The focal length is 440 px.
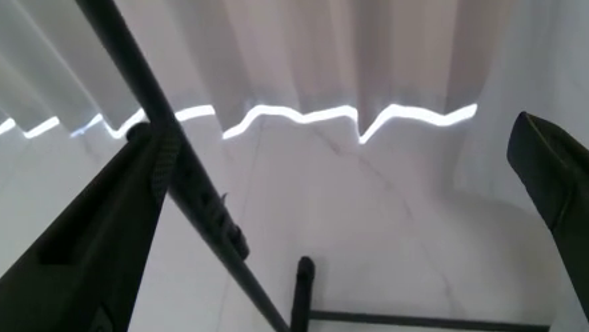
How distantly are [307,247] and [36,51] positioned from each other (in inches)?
35.31

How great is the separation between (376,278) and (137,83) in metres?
0.799

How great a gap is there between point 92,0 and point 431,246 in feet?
3.015

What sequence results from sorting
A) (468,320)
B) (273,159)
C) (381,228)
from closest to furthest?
(468,320) → (381,228) → (273,159)

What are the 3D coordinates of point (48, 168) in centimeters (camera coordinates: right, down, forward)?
(-75.5, 0.7, 134.5)

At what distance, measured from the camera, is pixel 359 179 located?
1.150 meters

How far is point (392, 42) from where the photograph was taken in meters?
1.034

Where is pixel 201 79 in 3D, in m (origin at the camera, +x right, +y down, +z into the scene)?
(-0.245, -0.231, 1.142)

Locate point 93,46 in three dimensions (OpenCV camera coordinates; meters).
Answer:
(-0.533, -0.320, 1.141)

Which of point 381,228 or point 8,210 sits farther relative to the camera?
point 8,210

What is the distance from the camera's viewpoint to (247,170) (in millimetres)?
1226

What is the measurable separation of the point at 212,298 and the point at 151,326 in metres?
0.150

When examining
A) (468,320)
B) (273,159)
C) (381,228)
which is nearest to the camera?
(468,320)

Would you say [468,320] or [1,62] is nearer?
[468,320]

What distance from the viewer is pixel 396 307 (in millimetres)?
952

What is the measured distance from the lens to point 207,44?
1072mm

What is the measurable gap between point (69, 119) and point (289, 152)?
2.334ft

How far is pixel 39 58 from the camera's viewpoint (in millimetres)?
1182

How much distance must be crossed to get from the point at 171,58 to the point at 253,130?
31.6 cm

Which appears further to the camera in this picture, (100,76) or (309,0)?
(100,76)

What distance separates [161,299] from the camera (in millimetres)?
1053

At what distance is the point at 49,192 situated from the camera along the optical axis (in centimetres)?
129.4

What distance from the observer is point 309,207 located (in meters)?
1.126
